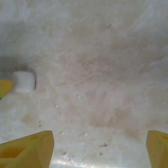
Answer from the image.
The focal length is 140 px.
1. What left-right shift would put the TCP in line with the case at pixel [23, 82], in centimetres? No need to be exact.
left by 16
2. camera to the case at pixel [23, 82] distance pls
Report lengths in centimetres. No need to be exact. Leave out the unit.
29
